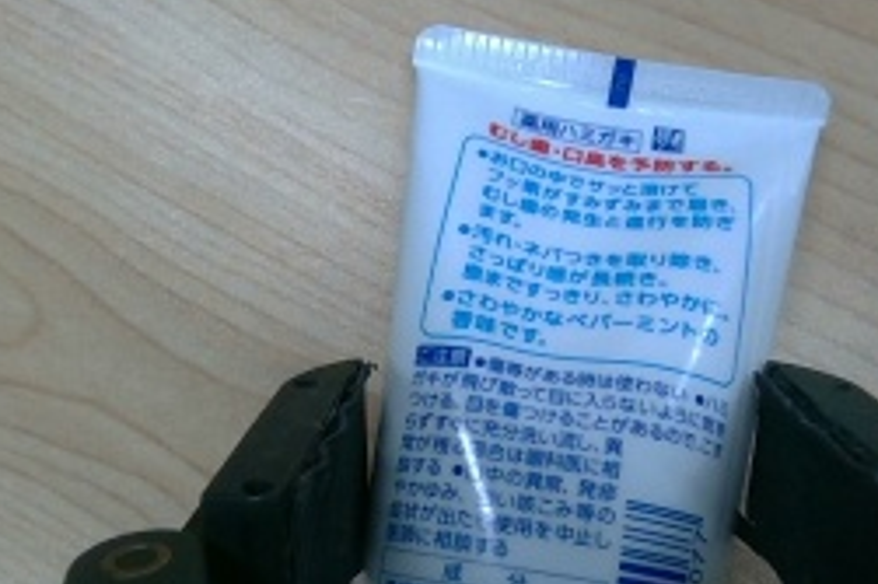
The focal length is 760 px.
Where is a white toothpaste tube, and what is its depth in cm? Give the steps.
Pixel: (606, 180)
Edge pixels: (387, 406), (745, 443)
Size in pixels = sqrt((745 - 387)^2 + (443 - 406)^2) = 360 px
Physical size ≈ 4.2 cm
Depth = focal length * physical size / size in pixels = 760 * 4.2 / 360 = 8.9 cm
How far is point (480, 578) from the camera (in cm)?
8.3
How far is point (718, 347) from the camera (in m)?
0.086
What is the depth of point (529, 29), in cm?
11.9
